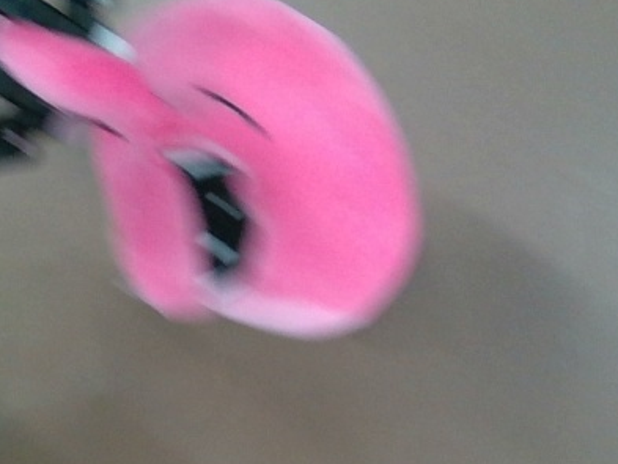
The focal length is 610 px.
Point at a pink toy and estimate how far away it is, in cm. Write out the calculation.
Location: (252, 161)
Opposite edges: (110, 214), (357, 63)
Span in the image = sqrt((357 - 110)^2 + (214 - 63)^2) = 289 px
True span: about 10.9 cm
Depth = focal length * true span / span in the image = 610 * 10.9 / 289 = 23.0 cm
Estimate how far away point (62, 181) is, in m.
0.709
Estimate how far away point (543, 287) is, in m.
0.556
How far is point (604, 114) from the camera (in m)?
0.525
